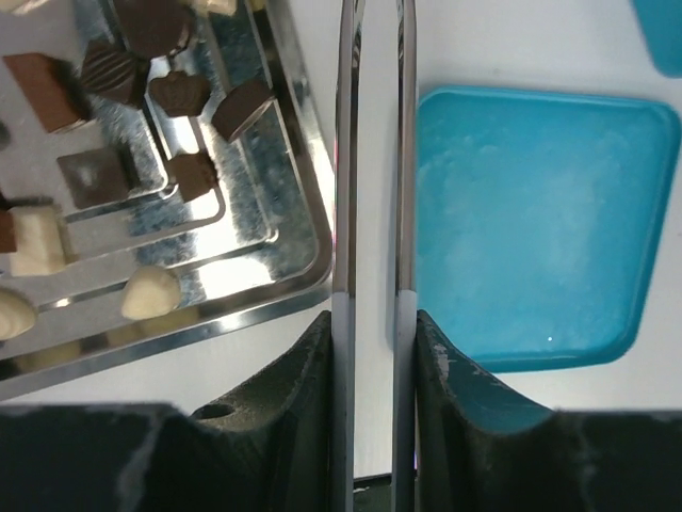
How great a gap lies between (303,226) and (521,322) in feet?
0.550

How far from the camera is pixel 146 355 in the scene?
284 mm

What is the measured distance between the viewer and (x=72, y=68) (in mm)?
242

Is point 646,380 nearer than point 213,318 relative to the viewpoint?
No

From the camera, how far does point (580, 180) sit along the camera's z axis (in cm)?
29.0

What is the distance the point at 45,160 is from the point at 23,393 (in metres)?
0.135

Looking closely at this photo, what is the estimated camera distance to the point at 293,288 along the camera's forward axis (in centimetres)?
28.8

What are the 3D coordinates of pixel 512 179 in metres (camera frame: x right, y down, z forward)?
(0.109, -0.048, 0.285)

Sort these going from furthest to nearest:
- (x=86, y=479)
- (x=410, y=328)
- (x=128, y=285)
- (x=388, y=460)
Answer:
(x=388, y=460) → (x=128, y=285) → (x=410, y=328) → (x=86, y=479)

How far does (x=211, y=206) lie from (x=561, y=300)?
0.793 feet

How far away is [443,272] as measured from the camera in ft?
0.979

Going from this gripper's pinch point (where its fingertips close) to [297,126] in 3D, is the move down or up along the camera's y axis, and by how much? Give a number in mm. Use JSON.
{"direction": "up", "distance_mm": 92}

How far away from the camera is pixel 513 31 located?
0.261 m

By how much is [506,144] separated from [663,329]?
203mm

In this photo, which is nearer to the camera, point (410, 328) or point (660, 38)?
point (410, 328)

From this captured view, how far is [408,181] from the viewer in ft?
0.415

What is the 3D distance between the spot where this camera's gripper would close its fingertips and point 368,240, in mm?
142

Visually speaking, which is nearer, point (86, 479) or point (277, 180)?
point (86, 479)

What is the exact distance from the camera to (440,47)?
259 millimetres

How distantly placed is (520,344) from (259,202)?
20.6cm

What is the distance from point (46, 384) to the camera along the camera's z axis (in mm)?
281

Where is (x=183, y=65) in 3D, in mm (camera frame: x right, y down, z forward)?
(-81, -100, 248)

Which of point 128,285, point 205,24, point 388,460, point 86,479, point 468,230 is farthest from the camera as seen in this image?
point 388,460

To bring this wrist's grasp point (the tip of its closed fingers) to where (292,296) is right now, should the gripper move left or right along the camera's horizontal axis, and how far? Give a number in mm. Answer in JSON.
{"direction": "left", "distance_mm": 40}

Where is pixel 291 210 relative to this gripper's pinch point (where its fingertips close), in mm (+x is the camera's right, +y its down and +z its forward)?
(-40, -46, 128)

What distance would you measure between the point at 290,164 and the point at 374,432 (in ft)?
0.650

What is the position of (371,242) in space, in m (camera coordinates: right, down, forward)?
(0.020, -0.008, 0.289)
